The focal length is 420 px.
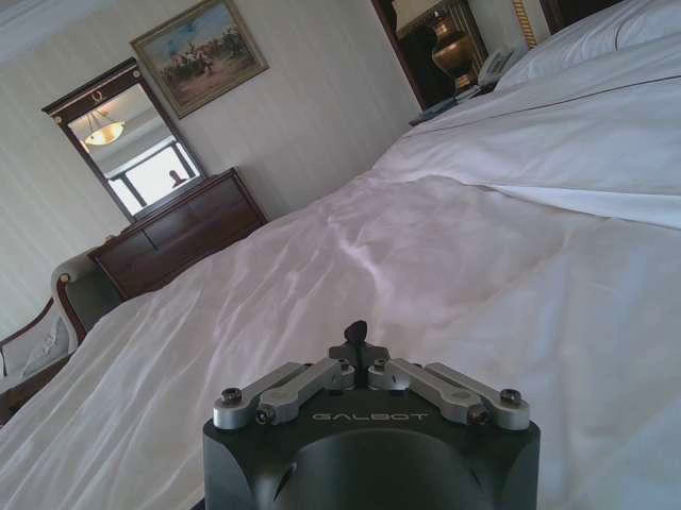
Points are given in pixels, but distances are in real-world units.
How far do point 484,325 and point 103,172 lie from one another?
3.41 metres

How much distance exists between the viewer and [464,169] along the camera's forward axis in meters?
0.73

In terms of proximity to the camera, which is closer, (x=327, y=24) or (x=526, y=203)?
(x=526, y=203)

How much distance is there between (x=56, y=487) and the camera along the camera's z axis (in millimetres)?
532

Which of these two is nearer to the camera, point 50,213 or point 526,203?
point 526,203

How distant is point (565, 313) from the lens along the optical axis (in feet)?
1.06

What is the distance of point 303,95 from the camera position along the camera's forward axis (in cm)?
328.1

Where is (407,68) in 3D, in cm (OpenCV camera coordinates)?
(55.3, -149.0, 324.3)

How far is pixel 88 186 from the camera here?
3.15m

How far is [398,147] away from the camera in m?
1.28

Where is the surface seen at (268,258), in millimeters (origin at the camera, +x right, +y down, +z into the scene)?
(-169, 0, 1050)

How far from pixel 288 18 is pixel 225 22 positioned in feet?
1.56

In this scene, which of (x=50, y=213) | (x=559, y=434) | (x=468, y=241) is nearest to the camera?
(x=559, y=434)

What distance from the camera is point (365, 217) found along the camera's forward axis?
0.93 m

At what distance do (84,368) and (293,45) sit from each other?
2910mm

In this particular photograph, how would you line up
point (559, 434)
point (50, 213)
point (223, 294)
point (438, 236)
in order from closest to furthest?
1. point (559, 434)
2. point (438, 236)
3. point (223, 294)
4. point (50, 213)

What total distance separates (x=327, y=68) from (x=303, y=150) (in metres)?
0.66

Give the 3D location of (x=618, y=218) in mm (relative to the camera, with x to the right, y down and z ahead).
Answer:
(273, -39, 400)

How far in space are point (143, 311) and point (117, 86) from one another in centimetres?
244.5

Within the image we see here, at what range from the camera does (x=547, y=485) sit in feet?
0.77

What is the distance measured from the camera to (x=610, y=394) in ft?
0.83

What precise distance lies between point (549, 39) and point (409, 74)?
193.8 cm
